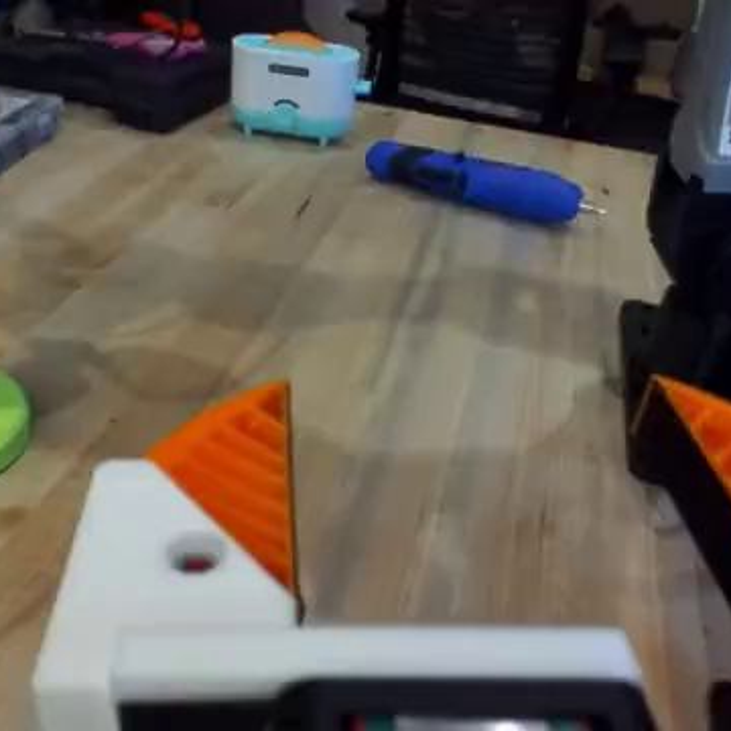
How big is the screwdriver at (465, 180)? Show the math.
Real size ≈ 23.5 cm
Edge pixels: (367, 160), (601, 209)
Size in pixels = sqrt((601 - 367)^2 + (209 - 160)^2) = 239 px
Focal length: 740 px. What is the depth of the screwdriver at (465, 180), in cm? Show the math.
Depth = focal length * real size / size in pixels = 740 * 23.5 / 239 = 72.8 cm
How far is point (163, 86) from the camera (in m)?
0.753
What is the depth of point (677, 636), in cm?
33.8
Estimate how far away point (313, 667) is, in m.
0.104
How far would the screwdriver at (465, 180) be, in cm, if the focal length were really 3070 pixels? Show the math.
Depth = focal length * real size / size in pixels = 3070 * 23.5 / 239 = 301.9 cm
